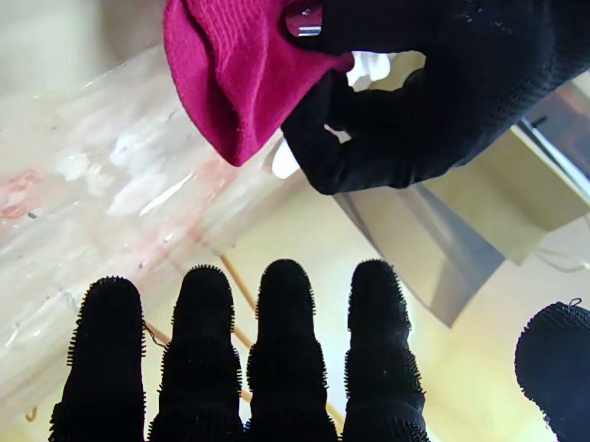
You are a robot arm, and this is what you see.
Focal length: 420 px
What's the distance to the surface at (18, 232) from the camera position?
Close to 0.183 m.
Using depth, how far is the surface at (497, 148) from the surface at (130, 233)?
Roughly 0.390 m.
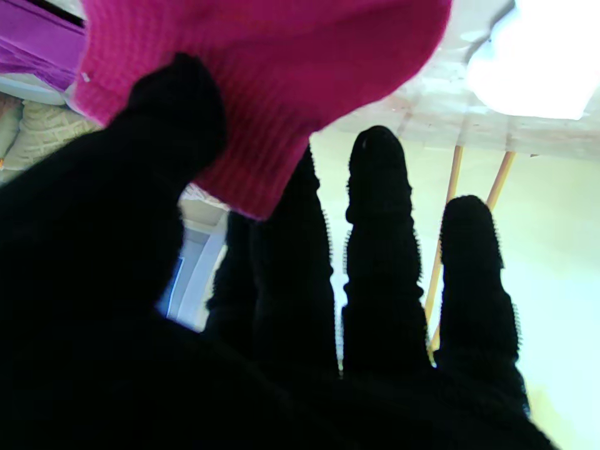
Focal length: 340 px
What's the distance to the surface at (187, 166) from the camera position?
Close to 0.075 m.
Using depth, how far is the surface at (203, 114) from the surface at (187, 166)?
Roughly 0.016 m.
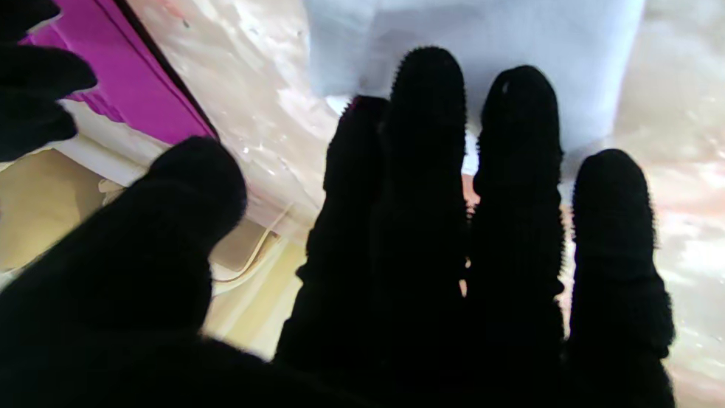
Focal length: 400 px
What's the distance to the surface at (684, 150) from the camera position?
Close to 0.100 m.
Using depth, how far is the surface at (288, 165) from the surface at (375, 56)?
Roughly 0.139 m.
